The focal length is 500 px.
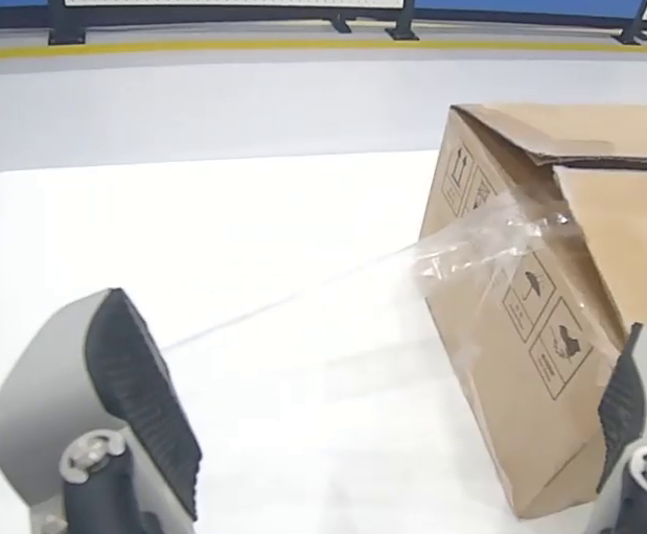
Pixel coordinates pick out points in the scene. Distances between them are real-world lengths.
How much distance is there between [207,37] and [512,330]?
2.370m

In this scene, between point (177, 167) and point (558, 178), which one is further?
point (177, 167)

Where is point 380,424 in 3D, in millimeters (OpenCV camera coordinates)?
(41, 113, 350)

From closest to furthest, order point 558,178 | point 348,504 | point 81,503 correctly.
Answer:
1. point 81,503
2. point 558,178
3. point 348,504

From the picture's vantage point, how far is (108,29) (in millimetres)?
2279

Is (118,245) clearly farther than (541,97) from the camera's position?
No

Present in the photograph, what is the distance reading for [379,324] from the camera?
415mm

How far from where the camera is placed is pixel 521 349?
10.79 inches

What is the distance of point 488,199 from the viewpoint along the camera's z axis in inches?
11.58

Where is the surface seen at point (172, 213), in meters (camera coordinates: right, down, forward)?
(-0.145, -0.052, 0.508)

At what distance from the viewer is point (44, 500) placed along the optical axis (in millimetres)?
83

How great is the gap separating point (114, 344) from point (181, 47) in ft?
7.852

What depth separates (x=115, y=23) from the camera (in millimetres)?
2214

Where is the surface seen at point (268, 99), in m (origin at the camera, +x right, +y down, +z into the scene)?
(-0.206, -0.637, 1.983)

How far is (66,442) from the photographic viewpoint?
84 millimetres

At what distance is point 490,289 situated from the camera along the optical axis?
305mm

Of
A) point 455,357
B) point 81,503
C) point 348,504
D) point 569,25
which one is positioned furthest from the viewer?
point 569,25

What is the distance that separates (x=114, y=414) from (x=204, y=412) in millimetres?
284

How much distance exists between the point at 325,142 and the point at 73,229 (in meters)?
1.387

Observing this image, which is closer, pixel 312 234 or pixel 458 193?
pixel 458 193

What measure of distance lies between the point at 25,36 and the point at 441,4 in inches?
72.23

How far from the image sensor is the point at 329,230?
499 mm

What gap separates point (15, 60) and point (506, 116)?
2.303m
